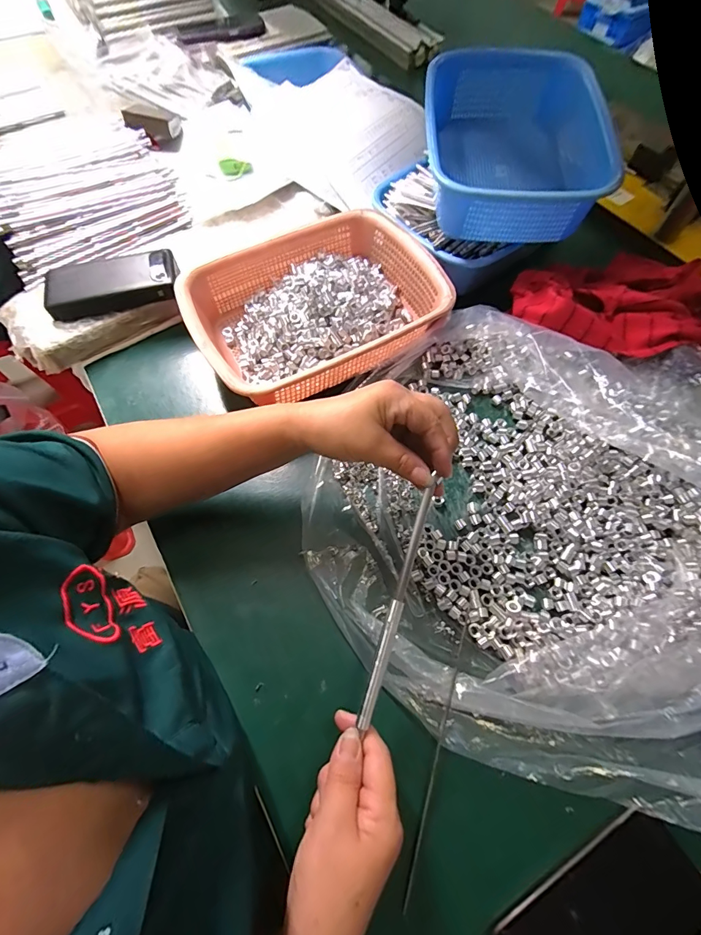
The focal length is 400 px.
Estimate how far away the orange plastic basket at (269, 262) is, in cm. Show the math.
Endpoints: (202, 353), (435, 259)
Real size ≈ 31.1 cm
Size in pixels = √((435 - 202)² + (353 - 259)²) = 251 px
Depth = focal length × real size / size in pixels = 400 × 31.1 / 251 = 49.6 cm
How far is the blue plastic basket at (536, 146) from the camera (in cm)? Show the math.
Endpoints: (426, 146), (620, 146)
Real size ≈ 24.1 cm
Size in pixels = 620 - 426 = 194 px
Depth = focal length × real size / size in pixels = 400 × 24.1 / 194 = 49.7 cm
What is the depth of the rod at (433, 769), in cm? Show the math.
Endpoints: (465, 625), (402, 915)
Real size ≈ 24.7 cm
Size in pixels = √((465 - 402)² + (915 - 625)²) = 297 px
Depth = focal length × real size / size in pixels = 400 × 24.7 / 297 = 33.3 cm
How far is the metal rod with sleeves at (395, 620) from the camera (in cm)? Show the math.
Endpoints: (435, 476), (360, 734)
Real size ≈ 21.2 cm
Size in pixels = √((435 - 360)² + (734 - 476)²) = 269 px
Depth = focal length × real size / size in pixels = 400 × 21.2 / 269 = 31.5 cm
